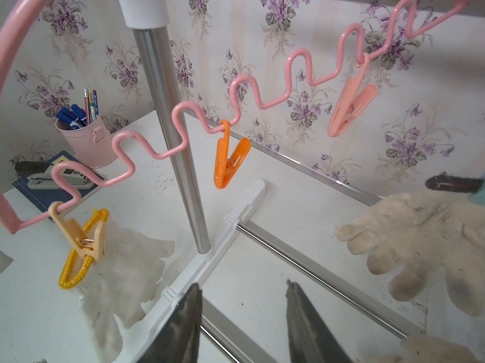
[request] If the clip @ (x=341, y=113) were packed so it is in the same image column as the off-white canvas glove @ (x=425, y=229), would that mean pushing it right?
[reply] yes
[request] After a quarter turn to the left, which edge would the off-white canvas glove be closer to, the top or bottom?
[reply] top
[request] If a horizontal line swept up the image from its bottom edge, which would it touch first, the off-white canvas glove or the clip?
[reply] the off-white canvas glove
[request] Turn the image a quarter turn anticlockwise: which of the off-white canvas glove or the clip is then nearer the right-hand edge?
[reply] the off-white canvas glove
[request] After mirroring the image left-to-right, on which side of the gripper, left or right, would the clip sit?
[reply] left
